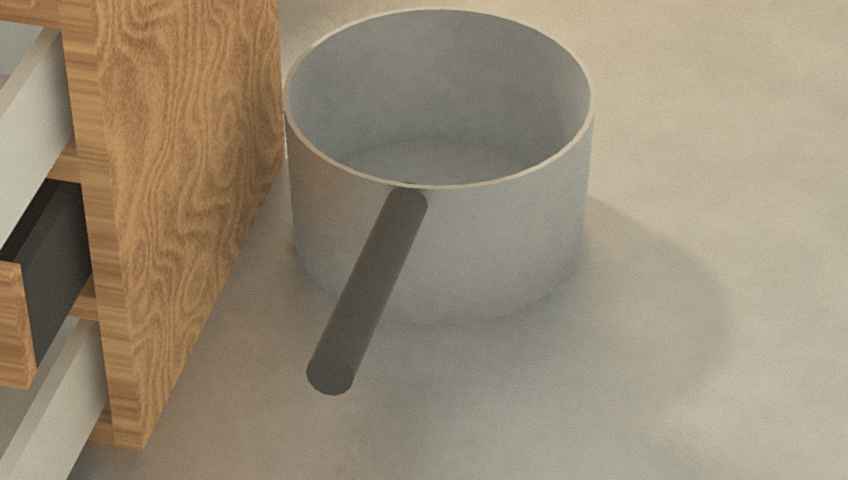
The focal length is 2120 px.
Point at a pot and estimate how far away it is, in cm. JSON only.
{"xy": [434, 131], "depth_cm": 126.5}
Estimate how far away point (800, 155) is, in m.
1.263
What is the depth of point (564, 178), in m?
1.120
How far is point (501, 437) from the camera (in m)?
1.080
